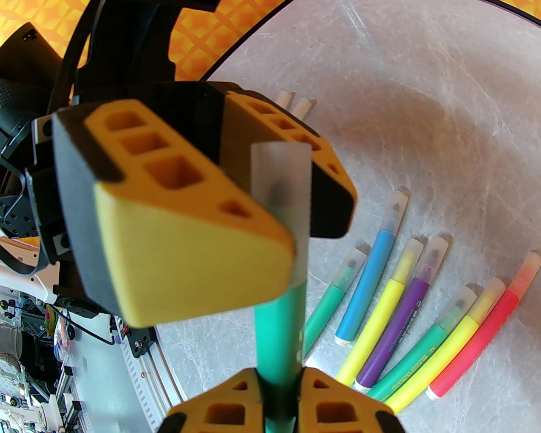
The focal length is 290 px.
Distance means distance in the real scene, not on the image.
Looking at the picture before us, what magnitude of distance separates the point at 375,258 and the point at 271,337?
0.166m

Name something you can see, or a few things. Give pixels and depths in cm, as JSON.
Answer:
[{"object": "marble table", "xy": [422, 127], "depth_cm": 23.1}, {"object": "green pen", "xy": [280, 322], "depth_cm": 7.2}]

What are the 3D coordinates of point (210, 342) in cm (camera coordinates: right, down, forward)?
(-7.0, 12.4, 29.7)

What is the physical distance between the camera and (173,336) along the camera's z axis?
13.16 inches

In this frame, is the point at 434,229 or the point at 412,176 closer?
the point at 434,229

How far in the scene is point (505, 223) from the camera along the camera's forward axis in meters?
0.166

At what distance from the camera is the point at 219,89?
107mm

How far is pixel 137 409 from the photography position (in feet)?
1.126

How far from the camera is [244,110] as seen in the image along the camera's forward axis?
10.0 centimetres

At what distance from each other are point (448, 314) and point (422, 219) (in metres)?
0.081

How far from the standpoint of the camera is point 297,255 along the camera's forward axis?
0.069 metres

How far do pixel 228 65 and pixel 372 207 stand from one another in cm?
41.8

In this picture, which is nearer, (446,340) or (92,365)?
(446,340)

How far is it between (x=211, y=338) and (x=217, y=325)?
0.017 metres

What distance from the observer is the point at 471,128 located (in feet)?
0.658

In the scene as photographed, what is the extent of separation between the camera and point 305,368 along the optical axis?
0.085 m

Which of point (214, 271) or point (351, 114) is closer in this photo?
point (214, 271)

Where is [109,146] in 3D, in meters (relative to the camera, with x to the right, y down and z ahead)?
(-0.035, -0.018, 0.051)
